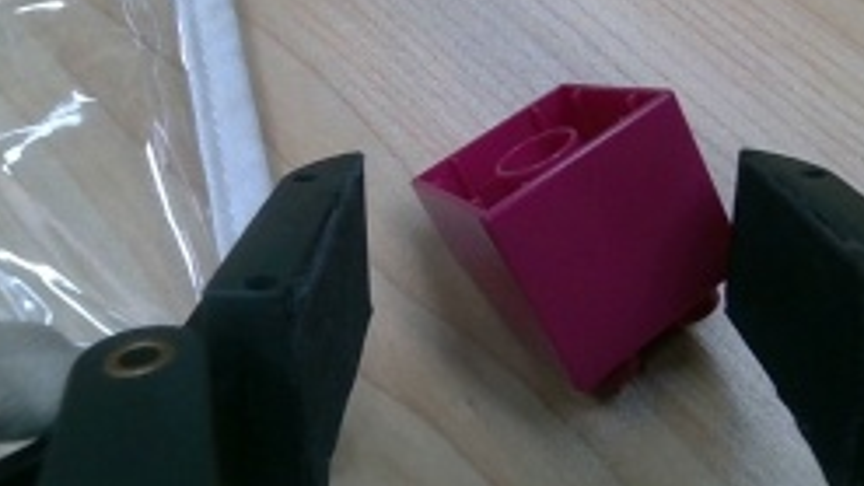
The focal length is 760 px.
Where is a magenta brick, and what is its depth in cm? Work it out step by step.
Pixel: (585, 243)
Edges: (521, 108), (664, 332)
Size in pixels = sqrt((664 - 521)**2 + (332 - 108)**2) = 266 px
True size ~ 3.7 cm
Distance = focal length * true size / size in pixels = 760 * 3.7 / 266 = 10.6 cm
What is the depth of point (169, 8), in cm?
15.0
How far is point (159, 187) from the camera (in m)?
0.13
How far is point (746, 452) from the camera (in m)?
0.11
